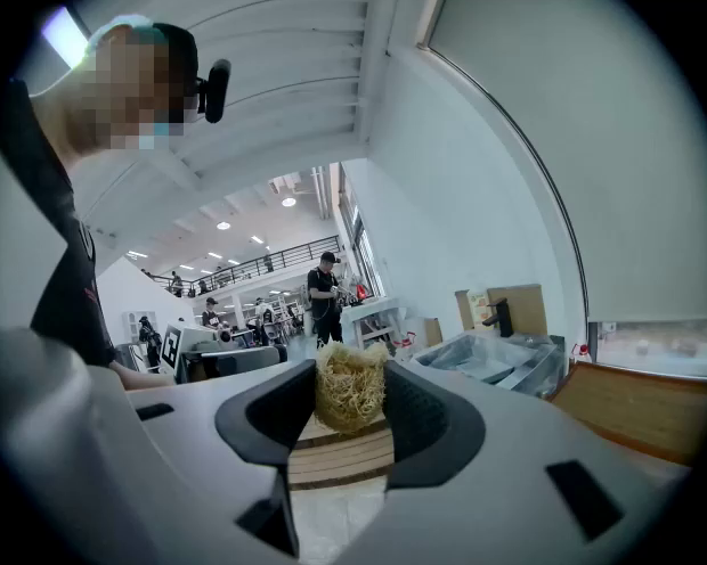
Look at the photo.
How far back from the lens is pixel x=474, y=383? 5.8 cm.
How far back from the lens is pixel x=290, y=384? 7.0 cm.
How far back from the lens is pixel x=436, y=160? 88.6 cm.
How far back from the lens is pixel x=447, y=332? 129.3 cm.
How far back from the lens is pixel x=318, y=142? 160.9 cm.
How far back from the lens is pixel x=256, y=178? 157.0 cm.
